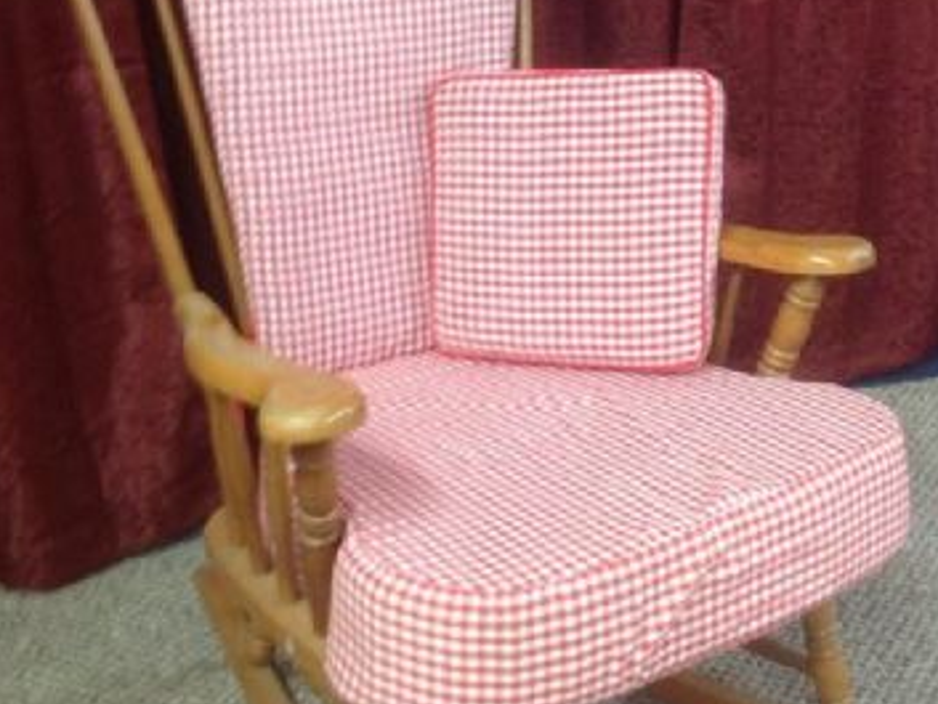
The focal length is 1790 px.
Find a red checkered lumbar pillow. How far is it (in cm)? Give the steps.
Position in the image: (577, 216)
Opposite edges: (562, 362), (591, 70)
Apparent size = sqrt((591 - 562)^2 + (362 - 70)^2) = 293 px
Real size: about 29.5 cm
Distance = focal length * real size / apparent size = 1790 * 29.5 / 293 = 180.2 cm
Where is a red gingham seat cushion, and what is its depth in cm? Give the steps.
Position in the image: (588, 529)
Opposite edges: (333, 588), (902, 466)
Apparent size = sqrt((902 - 333)^2 + (588 - 466)^2) = 582 px
Real size: about 49.9 cm
Distance = focal length * real size / apparent size = 1790 * 49.9 / 582 = 153.5 cm
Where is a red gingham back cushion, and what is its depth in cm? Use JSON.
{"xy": [341, 59], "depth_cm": 181.0}
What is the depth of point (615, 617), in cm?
145.9
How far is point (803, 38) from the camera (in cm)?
240.6
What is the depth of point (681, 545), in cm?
148.7
